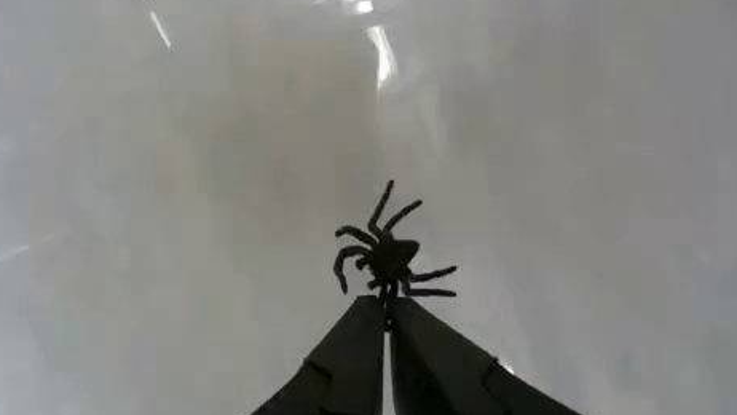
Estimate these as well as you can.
Input: How far does the spot at (254, 55) sit from the spot at (174, 246), in cm?
Output: 5.2 centimeters
Input: In the actual world, the spot at (364, 216) is how far from the spot at (547, 391), in cm?
Output: 7.8 centimeters
Input: distance from camera to the spot at (364, 216), in cm?
Output: 13.5 centimeters
Input: How far apart are the spot at (718, 98) and the spot at (161, 32) in real space, point to point, in cm?
Output: 13.9 centimeters
Input: From the camera, how far is the spot at (161, 32), in cm?
Output: 11.9 centimeters
Input: depth check: the spot at (254, 55) vs the spot at (547, 391), which is farther
Output: the spot at (547, 391)
